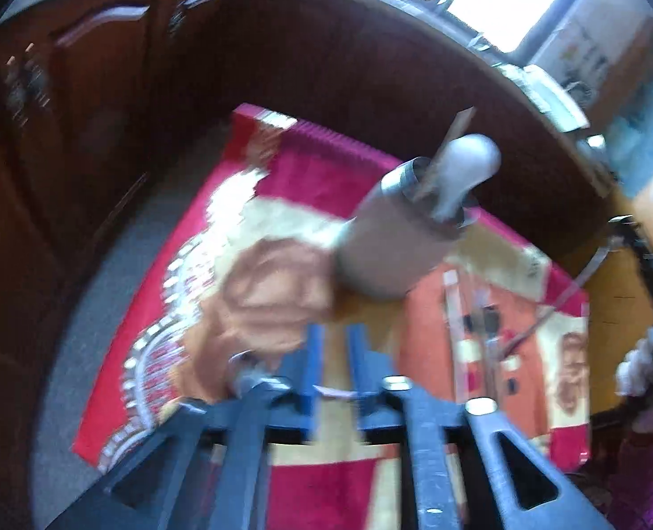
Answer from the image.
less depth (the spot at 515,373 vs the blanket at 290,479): blanket at 290,479
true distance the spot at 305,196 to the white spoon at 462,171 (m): 0.181
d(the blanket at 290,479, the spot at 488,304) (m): 0.363
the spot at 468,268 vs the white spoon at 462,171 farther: spot at 468,268
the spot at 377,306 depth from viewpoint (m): 0.293
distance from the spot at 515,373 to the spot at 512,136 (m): 0.920
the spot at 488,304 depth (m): 0.372
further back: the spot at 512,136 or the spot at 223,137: spot at 223,137
